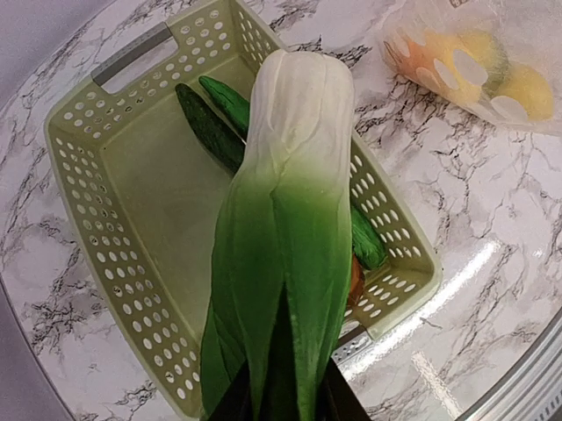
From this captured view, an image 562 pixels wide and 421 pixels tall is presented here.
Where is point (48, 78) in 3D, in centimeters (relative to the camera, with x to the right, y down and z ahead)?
(-34.5, -20.0, 30.1)

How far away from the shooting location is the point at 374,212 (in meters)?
0.219

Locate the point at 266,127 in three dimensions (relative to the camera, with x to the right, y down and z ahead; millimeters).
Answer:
(-9, -40, 128)

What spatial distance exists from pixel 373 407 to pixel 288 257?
0.824ft

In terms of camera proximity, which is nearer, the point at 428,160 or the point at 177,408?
the point at 177,408

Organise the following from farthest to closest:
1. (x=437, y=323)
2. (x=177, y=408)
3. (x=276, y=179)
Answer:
(x=437, y=323) → (x=177, y=408) → (x=276, y=179)

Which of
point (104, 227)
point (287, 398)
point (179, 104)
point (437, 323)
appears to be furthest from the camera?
point (179, 104)

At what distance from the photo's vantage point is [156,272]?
26.0 cm

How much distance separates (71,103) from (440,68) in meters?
0.322

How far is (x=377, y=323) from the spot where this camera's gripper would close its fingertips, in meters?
0.099

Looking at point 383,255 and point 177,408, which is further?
point 383,255

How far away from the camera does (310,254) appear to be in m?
0.083

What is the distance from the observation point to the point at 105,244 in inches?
8.35

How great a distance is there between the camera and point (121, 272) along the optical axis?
212mm

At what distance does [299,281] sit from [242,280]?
17 millimetres

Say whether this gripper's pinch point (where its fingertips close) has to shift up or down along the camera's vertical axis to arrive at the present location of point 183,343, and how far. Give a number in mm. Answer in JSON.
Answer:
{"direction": "down", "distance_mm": 58}

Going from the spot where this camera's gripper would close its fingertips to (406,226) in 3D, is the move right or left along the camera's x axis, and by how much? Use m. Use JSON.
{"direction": "right", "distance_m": 0.077}

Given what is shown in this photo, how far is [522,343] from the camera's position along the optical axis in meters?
0.237

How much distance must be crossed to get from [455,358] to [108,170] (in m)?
0.408

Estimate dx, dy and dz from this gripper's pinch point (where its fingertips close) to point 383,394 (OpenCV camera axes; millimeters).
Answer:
(92, 119, 148)

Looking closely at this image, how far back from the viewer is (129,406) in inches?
9.80

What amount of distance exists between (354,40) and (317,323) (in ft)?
1.028

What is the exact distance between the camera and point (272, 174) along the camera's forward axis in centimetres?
10.4

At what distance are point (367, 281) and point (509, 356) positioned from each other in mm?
204

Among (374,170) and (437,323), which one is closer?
(374,170)

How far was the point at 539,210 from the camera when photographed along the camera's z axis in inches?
9.98

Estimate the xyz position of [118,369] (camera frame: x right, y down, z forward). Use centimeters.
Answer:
(-18.0, 16.4, 25.4)
